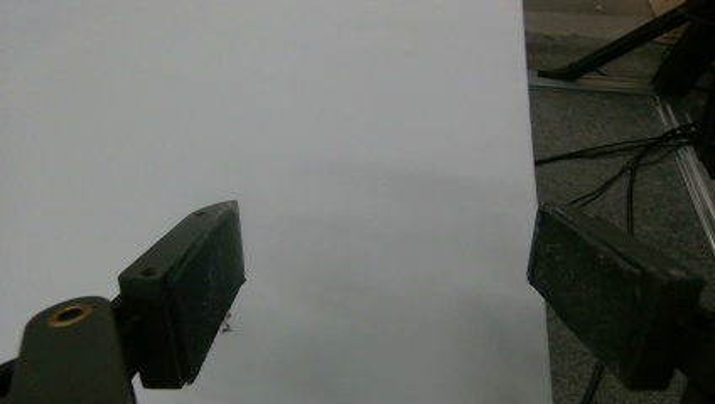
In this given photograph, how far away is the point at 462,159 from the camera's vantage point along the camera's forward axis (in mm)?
156

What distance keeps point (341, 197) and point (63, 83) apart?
0.627 feet

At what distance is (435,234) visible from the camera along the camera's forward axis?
138 millimetres

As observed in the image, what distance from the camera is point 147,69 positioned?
8.37 inches

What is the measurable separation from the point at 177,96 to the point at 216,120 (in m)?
0.035

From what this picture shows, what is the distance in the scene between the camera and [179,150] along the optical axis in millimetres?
168

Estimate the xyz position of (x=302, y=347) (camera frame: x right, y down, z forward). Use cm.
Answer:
(-1.7, 4.6, 11.5)

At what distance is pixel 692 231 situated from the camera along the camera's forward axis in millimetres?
924

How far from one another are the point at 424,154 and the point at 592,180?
107.9 cm

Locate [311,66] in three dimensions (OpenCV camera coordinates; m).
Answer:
(-0.025, -0.074, 0.199)

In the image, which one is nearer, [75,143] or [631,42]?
[75,143]

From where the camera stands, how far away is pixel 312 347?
115 mm

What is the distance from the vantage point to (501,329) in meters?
0.116

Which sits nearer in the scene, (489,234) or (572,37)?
(489,234)

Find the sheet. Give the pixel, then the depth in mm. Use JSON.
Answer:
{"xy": [295, 143], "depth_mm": 165}

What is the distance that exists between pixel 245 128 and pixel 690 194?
49.26 inches

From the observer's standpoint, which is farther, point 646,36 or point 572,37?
point 572,37

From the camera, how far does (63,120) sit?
0.191 m
